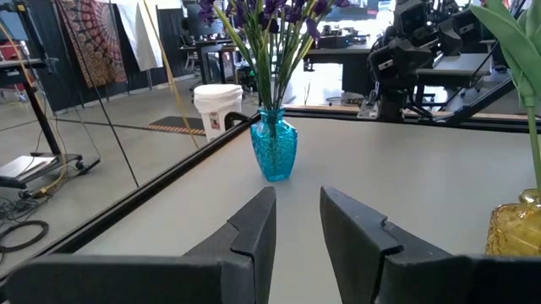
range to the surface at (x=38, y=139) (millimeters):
3160
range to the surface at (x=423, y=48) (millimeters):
459
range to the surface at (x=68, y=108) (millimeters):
4140
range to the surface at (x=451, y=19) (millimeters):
473
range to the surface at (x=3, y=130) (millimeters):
3577
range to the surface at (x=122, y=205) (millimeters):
427
